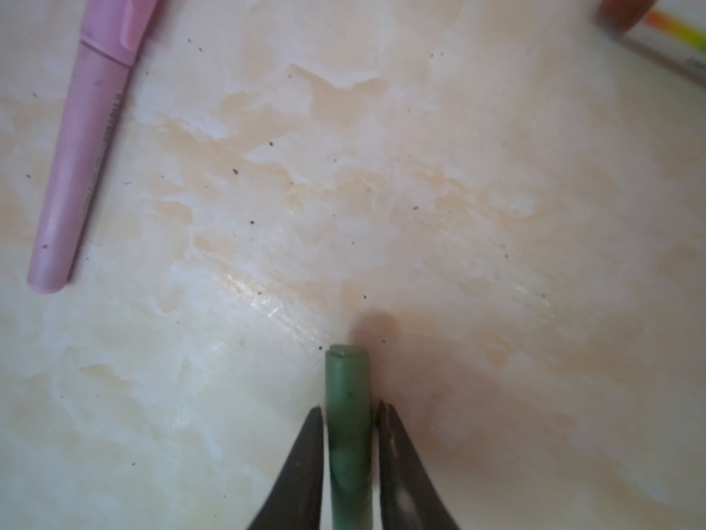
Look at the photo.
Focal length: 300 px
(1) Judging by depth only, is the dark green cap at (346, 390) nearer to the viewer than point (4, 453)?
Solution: Yes
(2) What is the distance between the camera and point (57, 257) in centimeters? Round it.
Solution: 10 cm
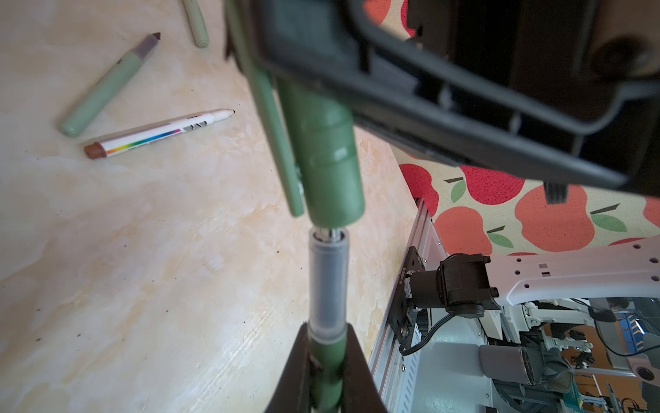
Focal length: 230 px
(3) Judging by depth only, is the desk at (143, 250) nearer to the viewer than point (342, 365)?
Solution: No
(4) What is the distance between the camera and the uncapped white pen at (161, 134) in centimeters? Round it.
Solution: 19 cm
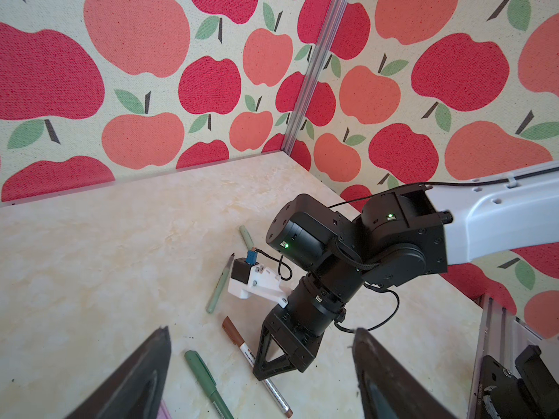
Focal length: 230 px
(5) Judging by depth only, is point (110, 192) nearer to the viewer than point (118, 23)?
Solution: No
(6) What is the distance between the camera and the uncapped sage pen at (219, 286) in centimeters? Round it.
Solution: 40 cm
